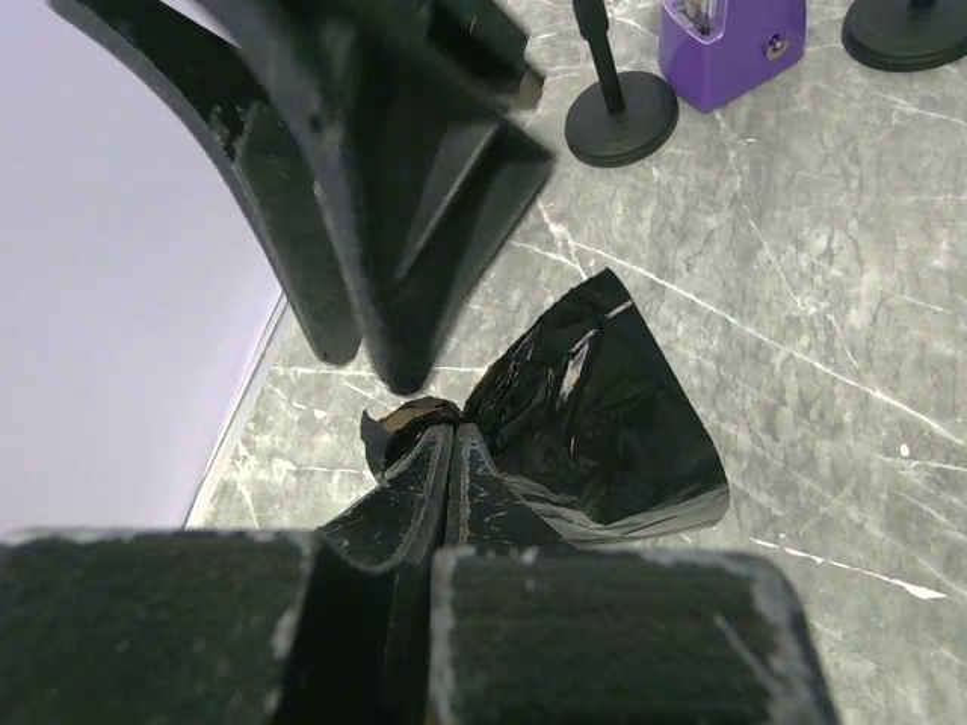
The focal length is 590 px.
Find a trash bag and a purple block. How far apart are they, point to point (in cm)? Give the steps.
Trash bag: pixel (596, 437), depth ≈ 18.2 cm
Purple block: pixel (753, 41), depth ≈ 50.2 cm
Offset across the image ≈ 36.0 cm
Depth offset = 50.2 - 18.2 = 32.0 cm
Straight-line distance = √(offset across the image² + depth offset²) = √(36.0² + 32.0²) = 48.2 cm
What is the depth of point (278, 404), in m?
0.620
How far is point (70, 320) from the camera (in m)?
0.504
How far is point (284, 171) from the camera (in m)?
0.166
